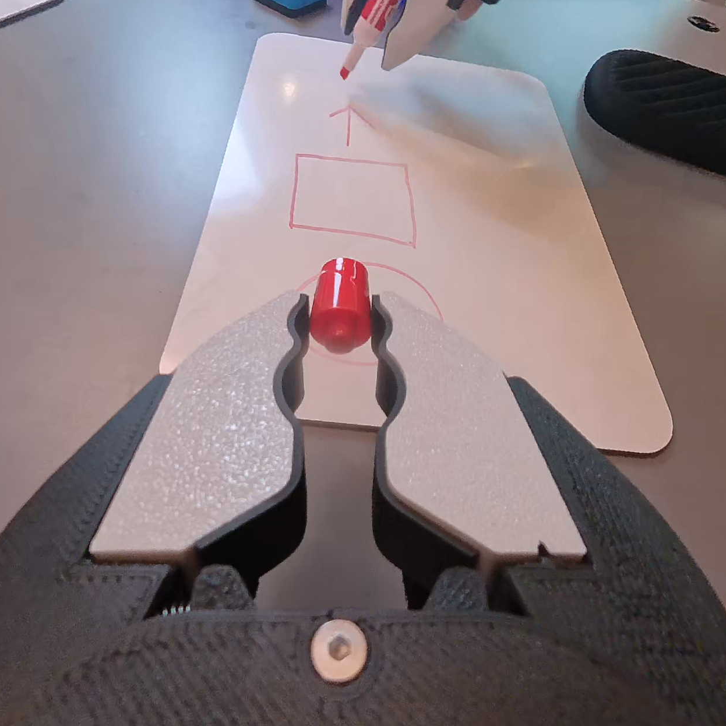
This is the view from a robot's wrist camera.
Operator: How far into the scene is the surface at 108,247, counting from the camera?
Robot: 21.9 cm
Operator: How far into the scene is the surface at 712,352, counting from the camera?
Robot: 25.6 cm
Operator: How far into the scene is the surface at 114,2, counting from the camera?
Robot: 33.2 cm
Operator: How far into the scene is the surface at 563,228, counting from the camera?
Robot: 28.5 cm
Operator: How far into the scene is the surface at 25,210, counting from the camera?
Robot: 22.1 cm
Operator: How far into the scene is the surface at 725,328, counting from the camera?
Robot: 26.7 cm
